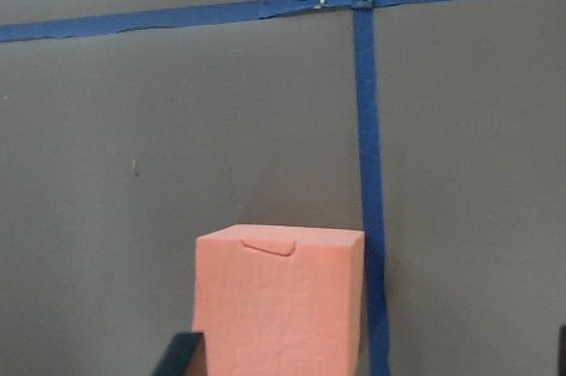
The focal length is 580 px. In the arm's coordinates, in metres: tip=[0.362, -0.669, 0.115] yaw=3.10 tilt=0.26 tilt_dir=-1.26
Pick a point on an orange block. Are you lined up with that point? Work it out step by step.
Orange block: at (278, 286)
Going straight down, the gripper lands at: (384, 286)
Gap right in the image ≈ -0.037 m
Gap up in the image ≈ 0.008 m
Image right, in the arm's axes = (cos(yaw), sin(yaw)) = (cos(3.10), sin(3.10)) = (-0.999, 0.042)
Image up, in the arm's axes = (-sin(yaw), cos(yaw)) = (-0.042, -0.999)
Move = gap right × image right + gap up × image up = -0.037 × (-0.999, 0.042) + 0.008 × (-0.042, -0.999) = (0.037, -0.010) m
Target = tip + move = (0.362, -0.669) + (0.037, -0.010) = (0.399, -0.679) m
Length of the move = √(0.037² + (-0.010)²) = 0.038 m
Lined up (within 0.02 m)? 0.038 ≥ 0.02, so no
